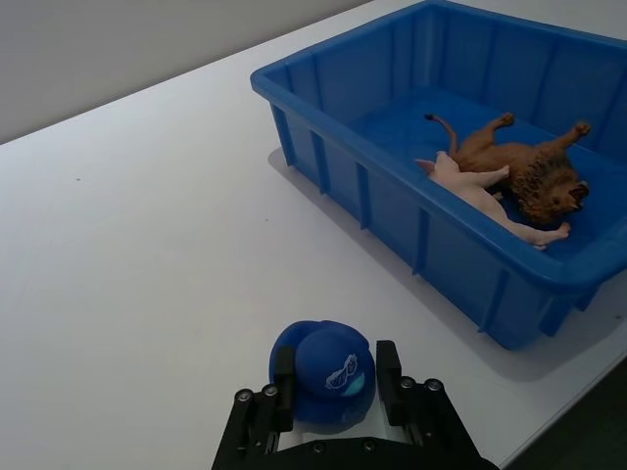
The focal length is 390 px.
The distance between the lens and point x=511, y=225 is 19.1 cm.
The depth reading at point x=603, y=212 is 22.5 cm.
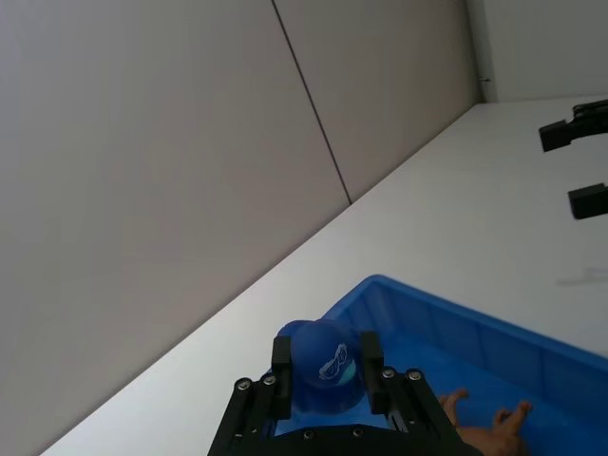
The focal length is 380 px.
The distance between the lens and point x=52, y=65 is 39.1 cm.
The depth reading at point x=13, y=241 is 39.3 cm.
